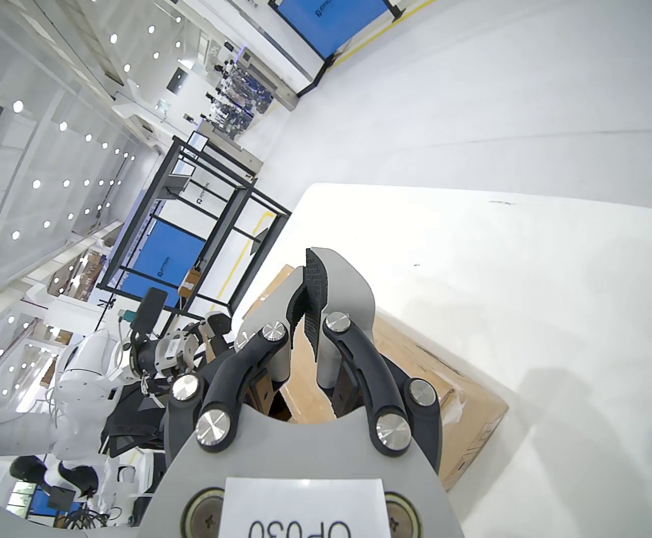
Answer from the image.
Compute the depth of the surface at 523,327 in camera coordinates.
The camera is 0.263 m from the surface at 523,327.
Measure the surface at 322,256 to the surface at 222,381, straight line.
That's roughly 0.062 m.
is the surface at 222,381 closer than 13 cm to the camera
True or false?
True.
